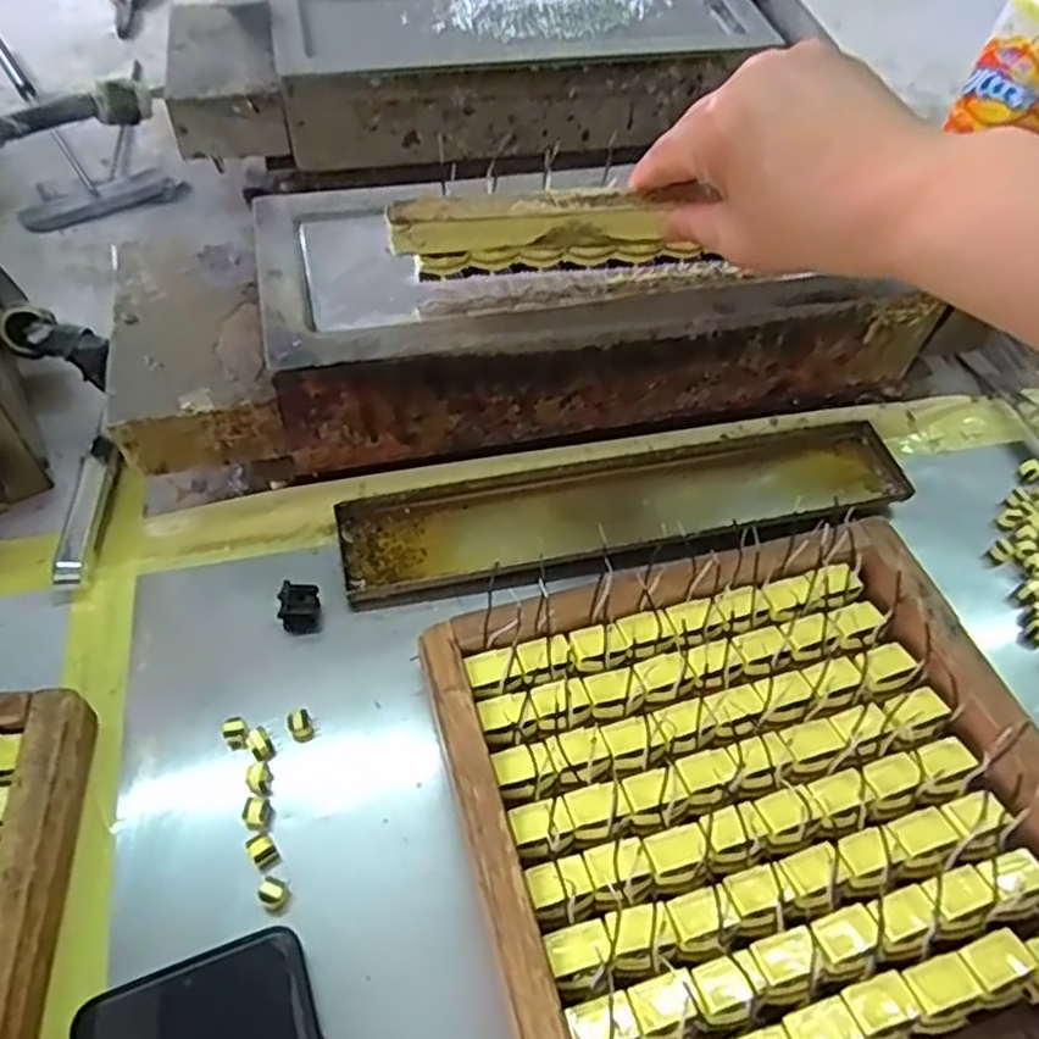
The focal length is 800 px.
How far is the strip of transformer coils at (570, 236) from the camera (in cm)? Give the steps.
Edges: (387, 216), (713, 200)
True span ≈ 14.3 cm
Span in pixels = √((713 - 387)² + (216 - 200)²) = 326 px
Depth = focal length × true span / span in pixels = 800 × 14.3 / 326 = 35.1 cm
